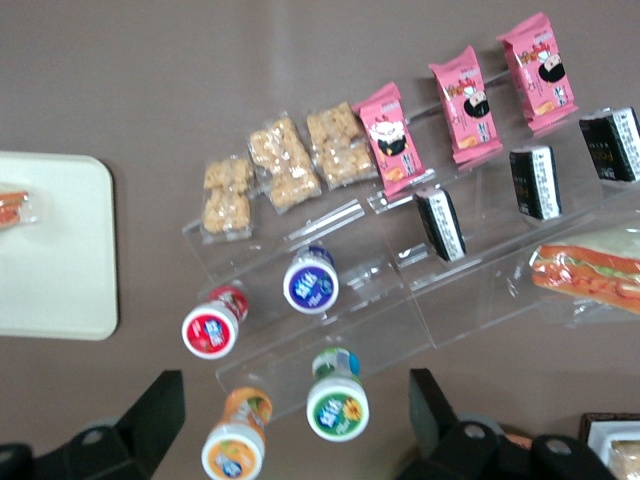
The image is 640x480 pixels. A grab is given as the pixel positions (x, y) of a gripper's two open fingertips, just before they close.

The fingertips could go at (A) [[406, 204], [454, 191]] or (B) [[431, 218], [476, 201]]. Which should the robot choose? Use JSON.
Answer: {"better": "A", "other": "finger_hits_object"}

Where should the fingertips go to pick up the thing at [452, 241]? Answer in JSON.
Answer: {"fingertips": [[415, 233], [461, 219]]}

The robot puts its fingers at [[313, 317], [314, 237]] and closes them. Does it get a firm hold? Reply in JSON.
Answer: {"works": true}

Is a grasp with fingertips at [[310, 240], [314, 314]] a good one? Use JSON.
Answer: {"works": true}

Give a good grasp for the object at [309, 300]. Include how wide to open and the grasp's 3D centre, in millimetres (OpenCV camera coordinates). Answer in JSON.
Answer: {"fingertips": [[278, 273], [347, 284]], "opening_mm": 76, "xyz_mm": [-12, 41, 414]}

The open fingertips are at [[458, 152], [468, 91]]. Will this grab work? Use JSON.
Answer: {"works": false, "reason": "too_narrow"}

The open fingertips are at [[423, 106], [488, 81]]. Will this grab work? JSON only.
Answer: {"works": true}

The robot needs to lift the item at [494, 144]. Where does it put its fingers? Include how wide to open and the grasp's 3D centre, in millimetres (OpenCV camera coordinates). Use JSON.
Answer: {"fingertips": [[434, 133], [491, 111]], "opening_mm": 76, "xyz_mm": [175, -150, 485]}

